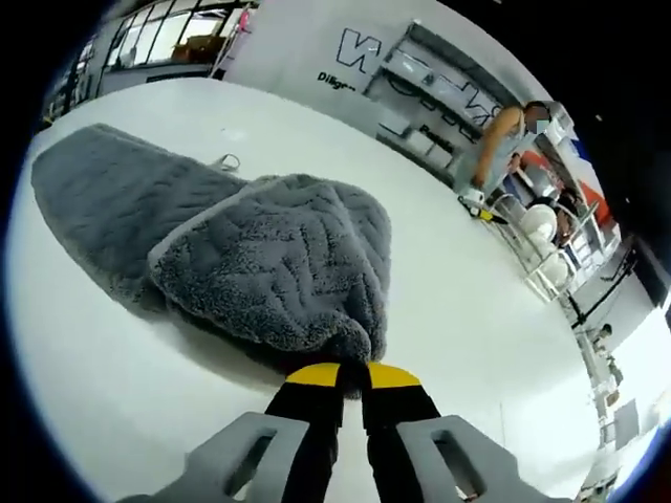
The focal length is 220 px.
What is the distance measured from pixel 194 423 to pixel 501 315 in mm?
410

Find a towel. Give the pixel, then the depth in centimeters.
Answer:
(210, 262), 10.4 centimeters

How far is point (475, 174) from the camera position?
1.259 m

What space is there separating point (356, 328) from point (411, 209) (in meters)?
0.339

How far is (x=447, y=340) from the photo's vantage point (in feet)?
0.652

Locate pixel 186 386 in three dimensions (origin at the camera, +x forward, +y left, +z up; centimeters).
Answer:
(8.0, 8.4, -6.5)

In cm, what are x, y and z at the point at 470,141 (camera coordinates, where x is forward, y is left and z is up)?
(202.5, -142.3, 139.5)

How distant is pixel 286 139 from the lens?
357mm

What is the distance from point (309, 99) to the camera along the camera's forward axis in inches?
78.31

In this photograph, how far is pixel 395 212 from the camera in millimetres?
347

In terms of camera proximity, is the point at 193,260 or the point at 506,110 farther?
the point at 506,110

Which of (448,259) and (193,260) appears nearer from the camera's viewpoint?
(193,260)

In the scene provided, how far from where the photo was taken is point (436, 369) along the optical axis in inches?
6.59

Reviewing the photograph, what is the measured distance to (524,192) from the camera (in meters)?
2.133

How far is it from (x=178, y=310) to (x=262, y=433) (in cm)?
9.3

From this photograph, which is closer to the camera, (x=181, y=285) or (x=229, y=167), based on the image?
(x=181, y=285)

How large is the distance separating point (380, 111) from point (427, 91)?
708 millimetres

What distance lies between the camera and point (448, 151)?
2155mm
